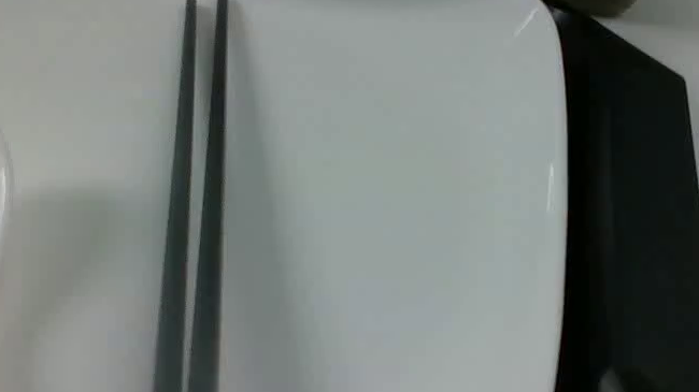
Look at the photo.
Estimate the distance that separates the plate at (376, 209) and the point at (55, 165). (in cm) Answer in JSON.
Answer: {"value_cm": 9.9}
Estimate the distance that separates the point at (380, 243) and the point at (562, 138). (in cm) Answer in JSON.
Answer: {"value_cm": 6.7}
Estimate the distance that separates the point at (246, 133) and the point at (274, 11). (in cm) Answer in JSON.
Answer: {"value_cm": 6.7}
